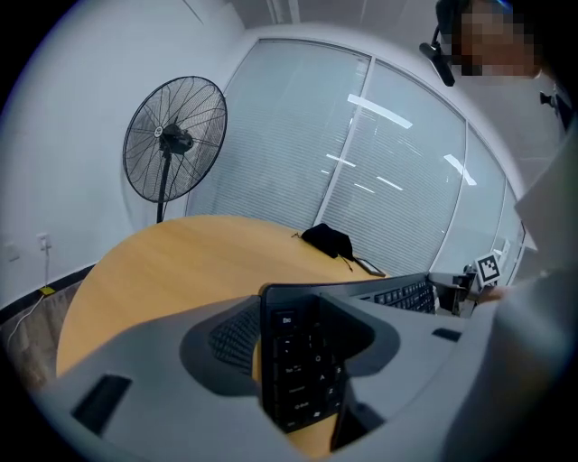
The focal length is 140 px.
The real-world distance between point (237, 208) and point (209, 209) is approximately 24 centimetres.
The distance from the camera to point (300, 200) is 86 centimetres.
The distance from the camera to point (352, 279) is 41 centimetres.
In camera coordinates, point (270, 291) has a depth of 9 centimetres.
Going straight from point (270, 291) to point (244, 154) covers 98 centimetres.
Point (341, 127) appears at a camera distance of 72 centimetres.
